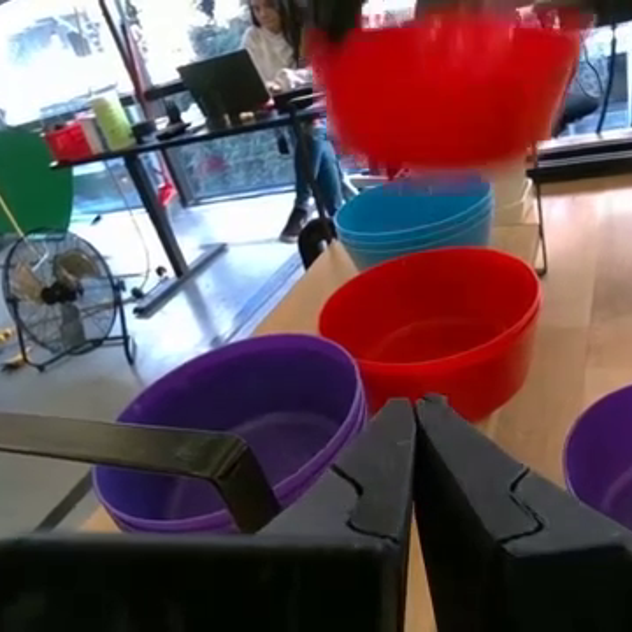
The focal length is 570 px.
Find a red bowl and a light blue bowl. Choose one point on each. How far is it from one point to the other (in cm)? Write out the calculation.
Red bowl: at (430, 316), depth ≈ 37.4 cm
Light blue bowl: at (373, 257), depth ≈ 39.4 cm
Offset across the image ≈ 5.6 cm
Depth offset = 39.4 - 37.4 = 2.0 cm
Straight-line distance = sqrt(offset across the image^2 + depth offset^2) = sqrt(5.6^2 + 2.0^2) = 5.9 cm
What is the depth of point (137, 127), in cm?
256.0
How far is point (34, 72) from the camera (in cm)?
379.9
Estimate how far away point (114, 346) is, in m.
2.612
